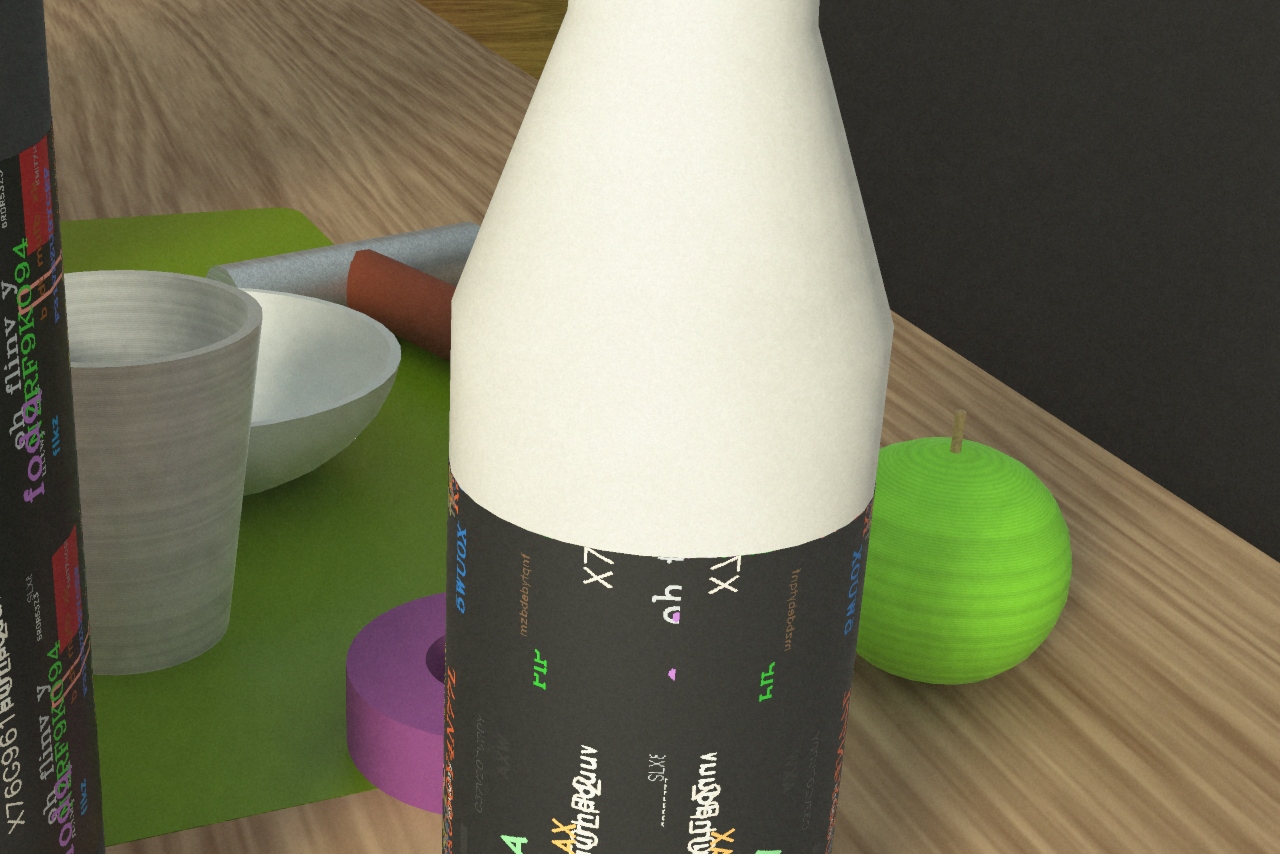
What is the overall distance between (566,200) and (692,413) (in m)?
0.030

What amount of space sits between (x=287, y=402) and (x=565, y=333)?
0.344 m

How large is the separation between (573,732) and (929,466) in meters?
0.190

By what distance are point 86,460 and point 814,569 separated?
0.204 m

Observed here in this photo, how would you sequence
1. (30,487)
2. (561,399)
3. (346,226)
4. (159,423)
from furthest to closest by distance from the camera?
(346,226), (159,423), (30,487), (561,399)

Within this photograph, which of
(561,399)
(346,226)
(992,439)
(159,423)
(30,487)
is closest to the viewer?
(561,399)

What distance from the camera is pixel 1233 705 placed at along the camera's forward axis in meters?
0.416

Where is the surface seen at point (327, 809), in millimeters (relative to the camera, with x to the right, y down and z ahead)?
(-65, 79, 356)

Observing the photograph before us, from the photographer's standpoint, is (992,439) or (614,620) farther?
(992,439)

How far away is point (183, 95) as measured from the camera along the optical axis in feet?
3.202

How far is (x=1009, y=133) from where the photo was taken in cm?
90.7

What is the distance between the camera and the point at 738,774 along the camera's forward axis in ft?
0.756

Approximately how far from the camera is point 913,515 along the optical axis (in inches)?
15.36

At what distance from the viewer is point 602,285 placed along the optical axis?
208 millimetres

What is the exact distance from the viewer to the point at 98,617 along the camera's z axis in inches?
15.38

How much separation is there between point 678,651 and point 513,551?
0.025m

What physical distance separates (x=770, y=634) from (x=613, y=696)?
0.022 meters

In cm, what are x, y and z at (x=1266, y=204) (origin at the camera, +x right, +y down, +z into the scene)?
(26.7, -9.5, 73.2)

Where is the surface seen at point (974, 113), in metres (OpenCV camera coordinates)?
(0.182, -0.170, 0.936)

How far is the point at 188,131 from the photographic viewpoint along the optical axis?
2.942 ft

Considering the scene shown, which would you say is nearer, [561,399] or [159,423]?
[561,399]

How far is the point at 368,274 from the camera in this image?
61.8 centimetres
